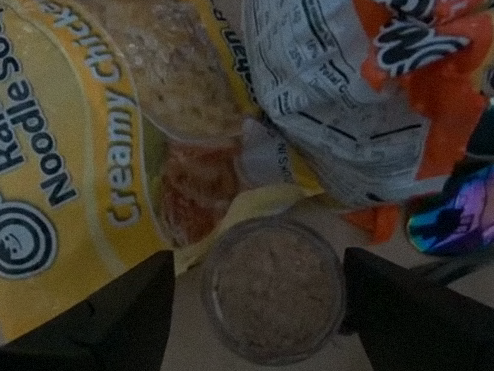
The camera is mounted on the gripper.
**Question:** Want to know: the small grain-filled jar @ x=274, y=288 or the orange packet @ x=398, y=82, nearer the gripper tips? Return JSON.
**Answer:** {"answer": "small grain-filled jar"}

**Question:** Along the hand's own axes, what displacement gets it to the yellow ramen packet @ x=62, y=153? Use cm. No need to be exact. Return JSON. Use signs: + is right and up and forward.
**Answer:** {"right_cm": -6, "up_cm": 3, "forward_cm": 2}

